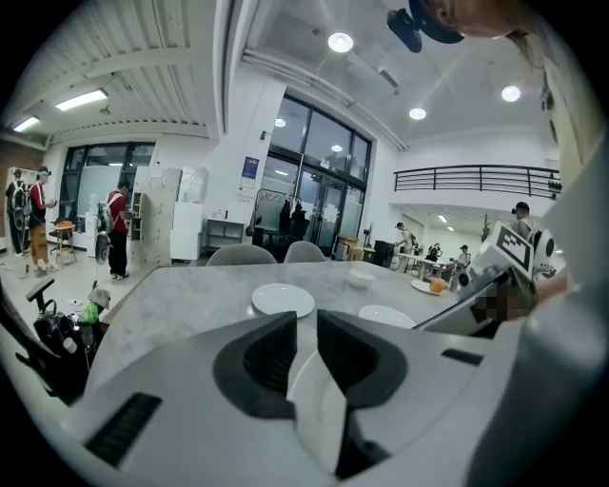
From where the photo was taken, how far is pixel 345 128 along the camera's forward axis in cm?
406.4

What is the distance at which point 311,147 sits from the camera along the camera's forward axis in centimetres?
363.2

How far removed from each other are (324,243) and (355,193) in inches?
80.35

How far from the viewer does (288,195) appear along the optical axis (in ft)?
11.05

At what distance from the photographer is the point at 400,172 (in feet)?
15.32

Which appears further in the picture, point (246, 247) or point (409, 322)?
point (246, 247)

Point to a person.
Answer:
(118,233)

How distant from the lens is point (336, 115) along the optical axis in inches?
142.81

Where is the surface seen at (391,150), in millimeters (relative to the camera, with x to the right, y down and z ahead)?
(3451, -3677, 4703)

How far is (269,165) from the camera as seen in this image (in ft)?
10.53

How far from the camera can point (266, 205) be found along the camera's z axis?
125.74 inches

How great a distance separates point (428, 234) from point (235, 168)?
24.173 feet

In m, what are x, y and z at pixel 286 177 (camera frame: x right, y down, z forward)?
(-0.477, -1.650, 3.462)

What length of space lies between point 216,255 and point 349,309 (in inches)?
19.81

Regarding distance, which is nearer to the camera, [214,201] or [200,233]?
[200,233]

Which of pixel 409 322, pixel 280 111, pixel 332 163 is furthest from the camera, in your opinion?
pixel 332 163

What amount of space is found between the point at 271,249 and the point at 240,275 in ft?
6.37

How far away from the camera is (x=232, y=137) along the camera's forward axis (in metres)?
2.44
